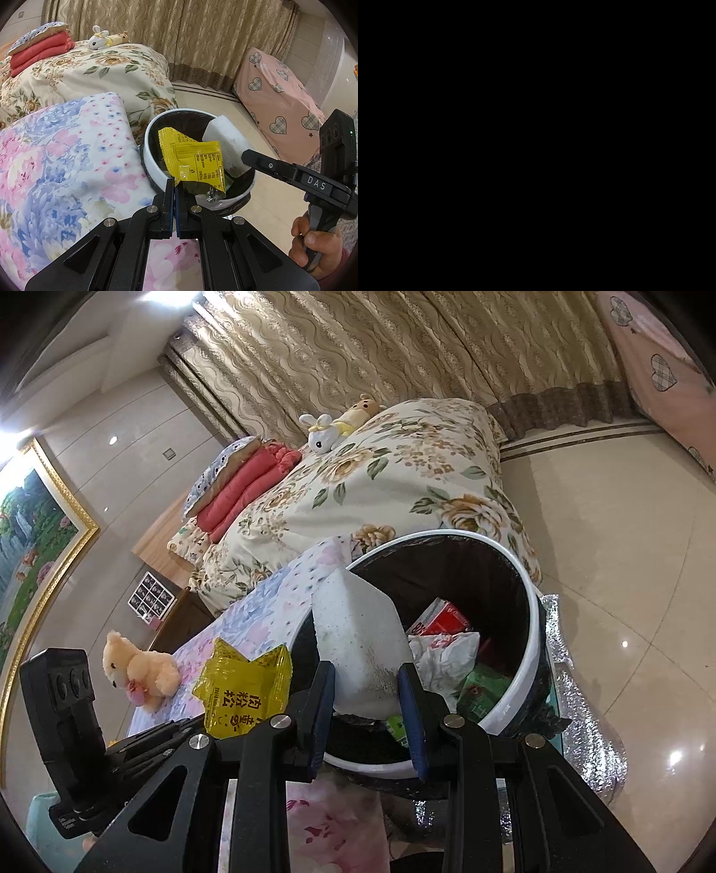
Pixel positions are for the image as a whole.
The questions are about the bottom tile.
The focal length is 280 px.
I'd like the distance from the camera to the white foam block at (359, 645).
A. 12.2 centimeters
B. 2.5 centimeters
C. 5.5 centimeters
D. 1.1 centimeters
A
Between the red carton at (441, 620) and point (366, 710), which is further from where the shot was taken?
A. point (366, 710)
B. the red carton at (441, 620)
B
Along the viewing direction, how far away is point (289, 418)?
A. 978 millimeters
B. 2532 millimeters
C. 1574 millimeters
C
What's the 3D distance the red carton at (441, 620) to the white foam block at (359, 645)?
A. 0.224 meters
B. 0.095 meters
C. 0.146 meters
C
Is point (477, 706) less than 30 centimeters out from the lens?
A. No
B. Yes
B
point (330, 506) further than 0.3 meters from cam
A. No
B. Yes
B
